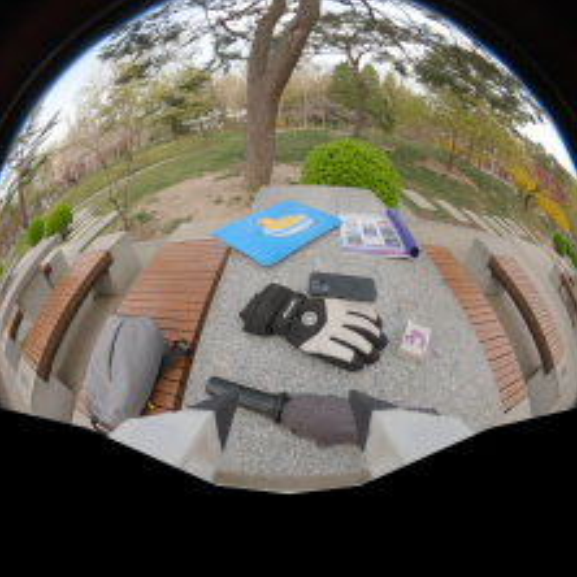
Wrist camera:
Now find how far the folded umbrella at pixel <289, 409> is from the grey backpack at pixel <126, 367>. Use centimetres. 58.8 centimeters
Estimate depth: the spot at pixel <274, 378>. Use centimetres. 33.6 centimeters
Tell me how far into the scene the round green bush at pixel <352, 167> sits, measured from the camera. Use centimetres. 164.7 centimeters
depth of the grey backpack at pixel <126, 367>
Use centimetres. 53.6 centimeters
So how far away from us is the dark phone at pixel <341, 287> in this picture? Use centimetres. 47.8 centimeters
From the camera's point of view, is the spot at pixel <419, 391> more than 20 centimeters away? Yes
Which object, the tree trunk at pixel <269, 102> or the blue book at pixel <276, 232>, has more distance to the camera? The tree trunk
